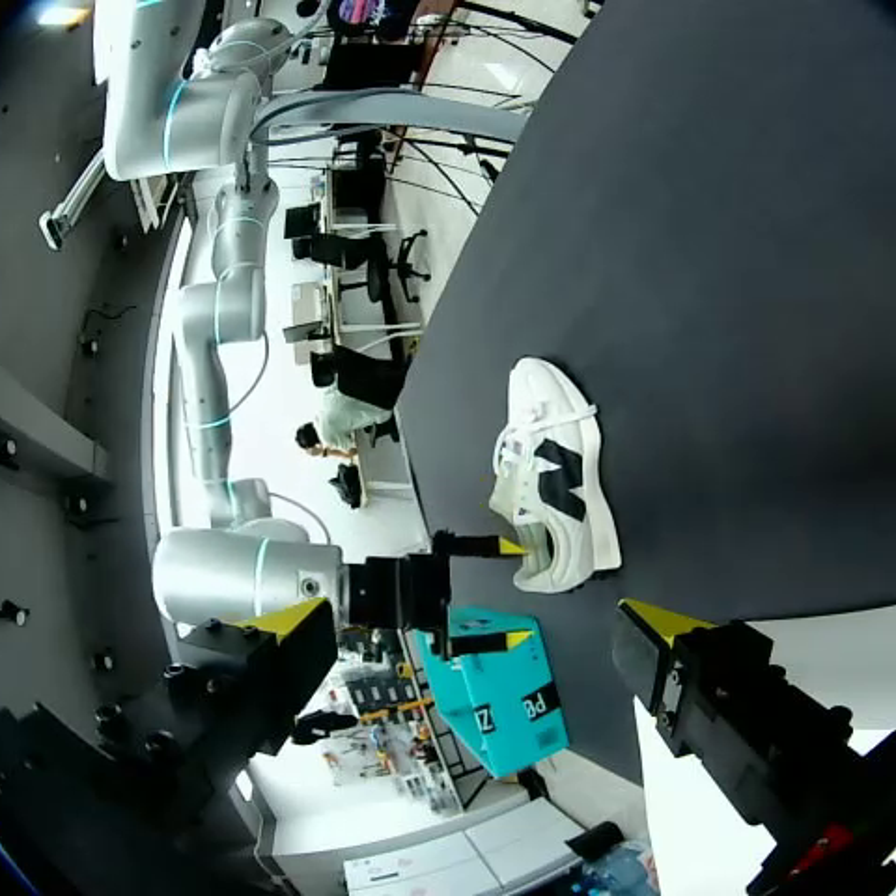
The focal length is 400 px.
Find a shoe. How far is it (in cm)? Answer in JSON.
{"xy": [547, 495], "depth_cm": 42.5}
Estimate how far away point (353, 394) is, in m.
2.388
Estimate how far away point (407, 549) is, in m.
3.437
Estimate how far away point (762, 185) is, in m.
0.190
